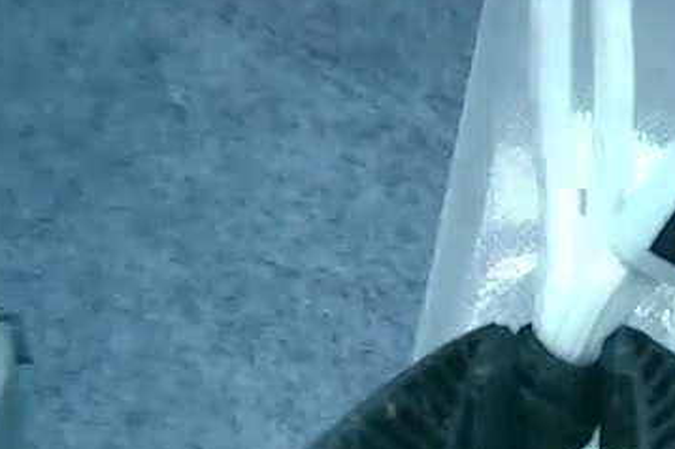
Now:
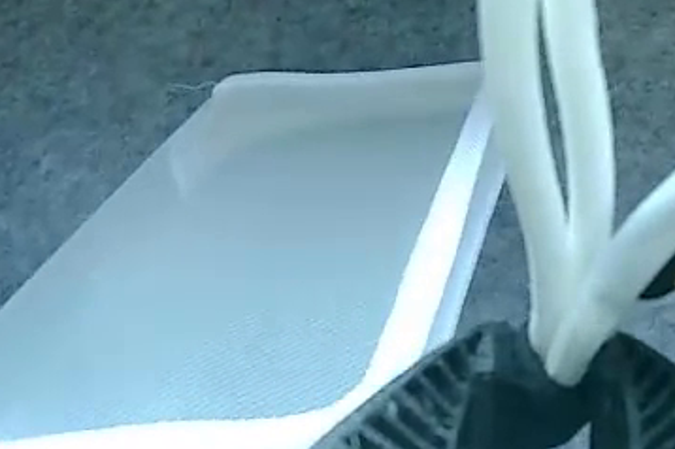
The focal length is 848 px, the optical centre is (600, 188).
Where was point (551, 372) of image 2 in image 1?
moved
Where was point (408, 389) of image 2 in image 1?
on the gripper
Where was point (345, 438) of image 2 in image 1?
on the gripper
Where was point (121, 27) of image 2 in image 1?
out of view
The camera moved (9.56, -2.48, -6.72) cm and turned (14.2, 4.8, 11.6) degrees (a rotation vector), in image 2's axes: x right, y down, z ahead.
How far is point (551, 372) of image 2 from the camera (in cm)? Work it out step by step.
In image 1: it moved, so can't triangulate
Estimated depth ≈ 12.3 cm
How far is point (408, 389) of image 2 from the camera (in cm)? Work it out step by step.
In image 1: it moves with the camera, so can't triangulate
Estimated depth ≈ 11.0 cm
